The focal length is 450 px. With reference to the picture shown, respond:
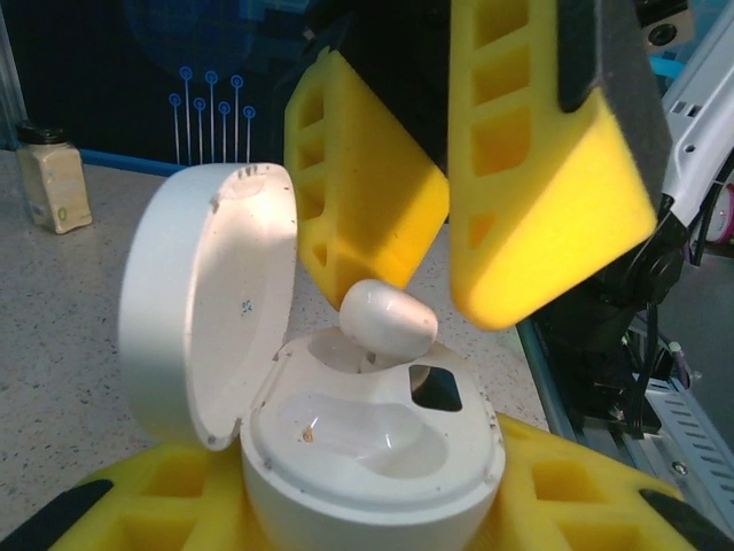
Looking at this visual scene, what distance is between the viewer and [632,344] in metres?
0.429

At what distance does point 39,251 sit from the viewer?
425mm

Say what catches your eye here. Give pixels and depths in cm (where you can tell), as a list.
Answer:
- lid [205,333]
- open charging case [344,505]: 5.1 cm

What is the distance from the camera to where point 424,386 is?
0.246ft

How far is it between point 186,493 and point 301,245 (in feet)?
0.186

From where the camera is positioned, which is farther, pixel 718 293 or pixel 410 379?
pixel 718 293

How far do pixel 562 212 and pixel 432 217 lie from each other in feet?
0.209

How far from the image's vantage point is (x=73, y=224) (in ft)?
1.516

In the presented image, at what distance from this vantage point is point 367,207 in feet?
0.351

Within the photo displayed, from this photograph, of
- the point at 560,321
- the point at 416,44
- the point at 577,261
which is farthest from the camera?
the point at 560,321

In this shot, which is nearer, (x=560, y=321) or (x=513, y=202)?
(x=513, y=202)

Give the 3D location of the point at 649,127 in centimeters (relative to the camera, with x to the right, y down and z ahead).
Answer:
(4.8, -2.5, 7.5)

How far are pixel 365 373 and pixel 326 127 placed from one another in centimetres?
5.9

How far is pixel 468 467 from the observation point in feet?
0.188

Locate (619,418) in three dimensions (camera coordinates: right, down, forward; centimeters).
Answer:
(19.4, 11.0, 33.9)

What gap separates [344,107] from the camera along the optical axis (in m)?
0.105

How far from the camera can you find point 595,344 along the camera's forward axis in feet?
1.250

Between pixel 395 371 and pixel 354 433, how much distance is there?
0.018 metres
